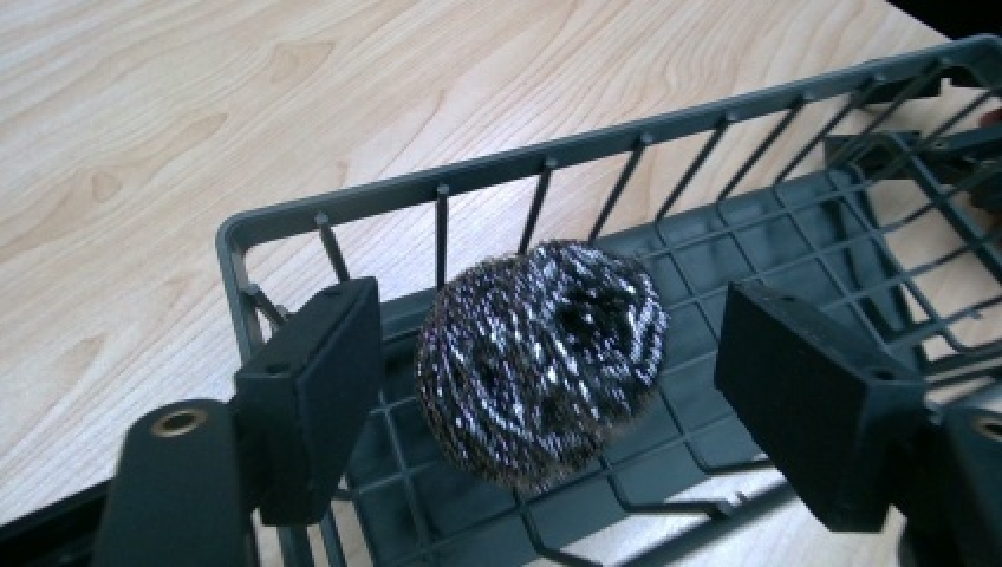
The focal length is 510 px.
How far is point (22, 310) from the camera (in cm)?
19.1
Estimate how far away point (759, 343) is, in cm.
8.5
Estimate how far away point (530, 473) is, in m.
0.11
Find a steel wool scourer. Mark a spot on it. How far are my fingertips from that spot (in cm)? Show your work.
Where the fingertips would meet: at (545, 317), depth ≈ 11.4 cm
Steel wool scourer: at (537, 355), depth ≈ 10.0 cm
Ahead = object depth − fingertip depth = 10.0 − 11.4 = -1.4 cm
Right of the fingertips ≈ -0.3 cm
Down from the fingertips ≈ 0.6 cm
Straight-line distance = √(ahead² + right² + down²) = √((-1.4)² + (-0.3)² + 0.6²) = 1.6 cm
